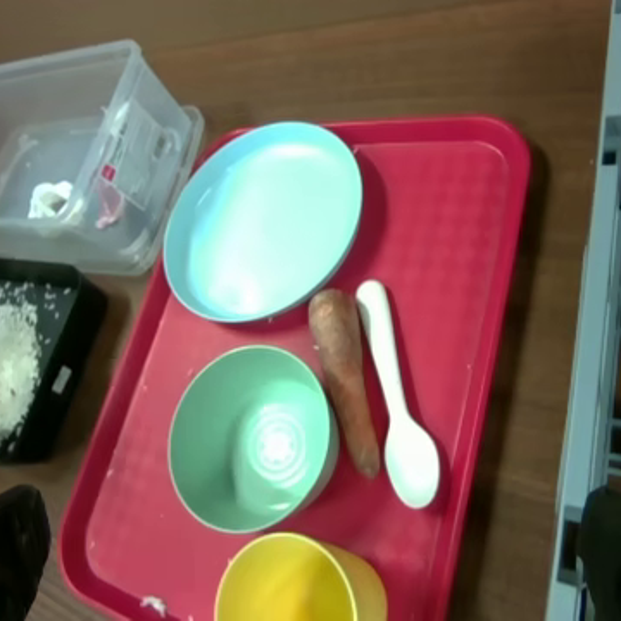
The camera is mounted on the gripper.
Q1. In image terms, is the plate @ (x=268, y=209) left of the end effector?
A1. Yes

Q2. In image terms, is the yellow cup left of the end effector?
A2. Yes

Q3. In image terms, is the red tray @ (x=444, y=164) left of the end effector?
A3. No

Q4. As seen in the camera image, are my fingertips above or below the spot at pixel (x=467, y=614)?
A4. Above

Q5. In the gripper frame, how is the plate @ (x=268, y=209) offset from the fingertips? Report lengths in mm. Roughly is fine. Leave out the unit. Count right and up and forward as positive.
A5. [-41, -50, 399]

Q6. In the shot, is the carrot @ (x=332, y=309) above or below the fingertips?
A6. Above

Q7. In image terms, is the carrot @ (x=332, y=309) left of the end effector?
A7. No

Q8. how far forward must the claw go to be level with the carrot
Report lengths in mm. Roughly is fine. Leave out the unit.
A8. 275

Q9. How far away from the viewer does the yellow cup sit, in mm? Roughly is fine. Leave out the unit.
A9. 324

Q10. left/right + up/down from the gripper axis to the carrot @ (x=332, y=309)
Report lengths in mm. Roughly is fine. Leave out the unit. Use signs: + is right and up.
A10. [11, -87]

